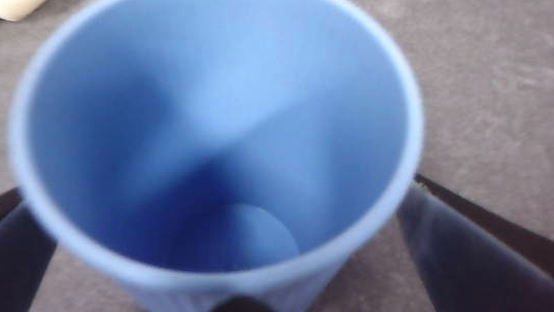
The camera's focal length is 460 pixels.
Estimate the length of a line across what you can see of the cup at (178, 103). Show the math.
Real size ~ 7.8 cm
Edge pixels: (68, 20), (364, 243)
Apparent size = sqrt((364 - 68)**2 + (243 - 20)**2) = 371 px
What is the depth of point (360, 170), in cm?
11.4
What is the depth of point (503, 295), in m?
0.09
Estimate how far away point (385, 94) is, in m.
0.10
